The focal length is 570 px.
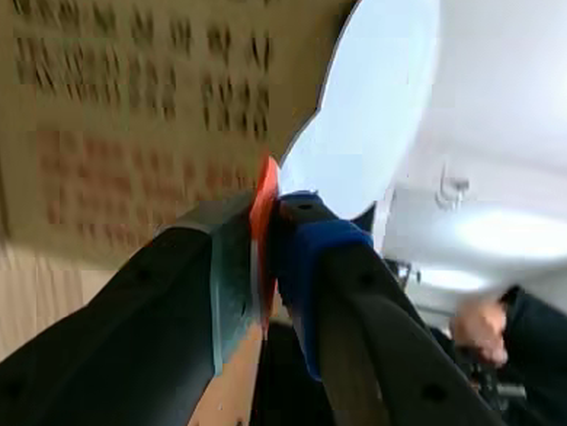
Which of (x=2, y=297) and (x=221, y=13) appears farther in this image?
(x=2, y=297)

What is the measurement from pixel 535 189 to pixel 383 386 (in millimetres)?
2629

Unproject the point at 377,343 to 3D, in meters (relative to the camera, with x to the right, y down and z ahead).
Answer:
(0.012, 0.017, 0.073)

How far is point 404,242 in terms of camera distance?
10.065 feet

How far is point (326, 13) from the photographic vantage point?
0.430 ft

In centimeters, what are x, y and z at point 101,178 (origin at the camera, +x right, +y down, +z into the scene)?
(-5.4, -1.0, 17.3)

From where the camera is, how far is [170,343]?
0.088m

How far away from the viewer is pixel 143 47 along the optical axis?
0.487 feet

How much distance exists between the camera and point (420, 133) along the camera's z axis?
2.476m

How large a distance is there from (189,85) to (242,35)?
0.020 metres

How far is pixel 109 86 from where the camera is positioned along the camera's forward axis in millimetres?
157

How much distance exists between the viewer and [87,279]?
263 millimetres

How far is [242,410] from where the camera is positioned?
74.2 centimetres

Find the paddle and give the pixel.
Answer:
[383, 70]

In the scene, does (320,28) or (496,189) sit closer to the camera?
(320,28)

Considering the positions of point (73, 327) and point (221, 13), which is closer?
point (73, 327)

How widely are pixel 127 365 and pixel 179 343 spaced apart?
0.049 feet

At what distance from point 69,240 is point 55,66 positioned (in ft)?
0.191
